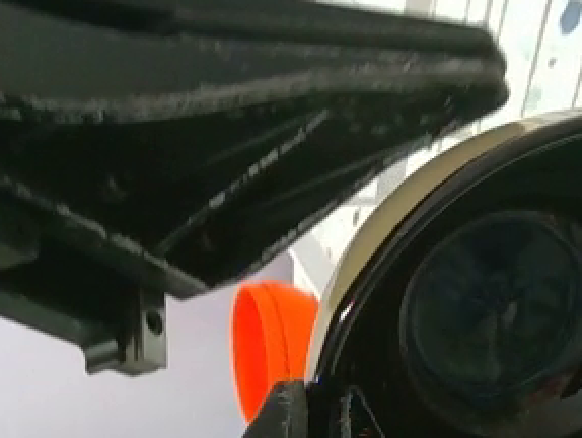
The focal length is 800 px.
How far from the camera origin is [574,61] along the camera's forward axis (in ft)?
1.063

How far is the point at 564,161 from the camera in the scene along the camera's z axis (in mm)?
160

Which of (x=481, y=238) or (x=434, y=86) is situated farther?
(x=481, y=238)

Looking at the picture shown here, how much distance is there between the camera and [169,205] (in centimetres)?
16.7

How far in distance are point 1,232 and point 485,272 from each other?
10.4 centimetres

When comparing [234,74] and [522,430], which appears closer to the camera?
[234,74]

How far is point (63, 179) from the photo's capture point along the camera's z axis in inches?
5.96

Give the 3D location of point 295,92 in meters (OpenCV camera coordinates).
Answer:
(0.001, -0.023, 0.151)

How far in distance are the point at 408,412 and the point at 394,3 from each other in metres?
0.353

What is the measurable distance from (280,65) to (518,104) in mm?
239

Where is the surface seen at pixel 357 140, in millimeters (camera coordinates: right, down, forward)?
(14, -16, 169)

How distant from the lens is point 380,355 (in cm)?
17.4

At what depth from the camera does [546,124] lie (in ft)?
0.431

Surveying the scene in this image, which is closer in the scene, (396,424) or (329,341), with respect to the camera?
(329,341)

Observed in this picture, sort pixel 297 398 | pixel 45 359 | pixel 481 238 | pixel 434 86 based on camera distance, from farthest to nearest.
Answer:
pixel 45 359, pixel 481 238, pixel 434 86, pixel 297 398

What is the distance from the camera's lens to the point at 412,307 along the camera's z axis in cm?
18.0

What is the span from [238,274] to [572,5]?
0.211 m

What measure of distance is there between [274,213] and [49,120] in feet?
0.198

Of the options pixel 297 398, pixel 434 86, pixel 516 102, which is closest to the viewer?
pixel 297 398

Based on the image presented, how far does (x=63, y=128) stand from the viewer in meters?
0.145

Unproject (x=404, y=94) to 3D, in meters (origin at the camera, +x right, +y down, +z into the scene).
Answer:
(0.022, -0.024, 0.158)

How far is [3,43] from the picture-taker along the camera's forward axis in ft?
0.431

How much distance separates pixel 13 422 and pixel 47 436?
0.034 metres
